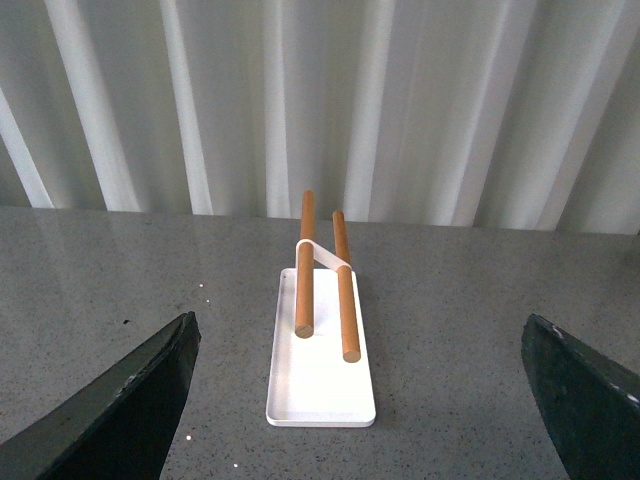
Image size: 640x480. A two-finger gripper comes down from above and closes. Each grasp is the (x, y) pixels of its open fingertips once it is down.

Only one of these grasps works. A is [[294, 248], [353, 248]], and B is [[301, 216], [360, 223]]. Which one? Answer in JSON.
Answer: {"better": "A", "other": "off_balance"}

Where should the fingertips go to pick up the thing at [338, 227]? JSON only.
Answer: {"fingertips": [[284, 254], [364, 256]]}

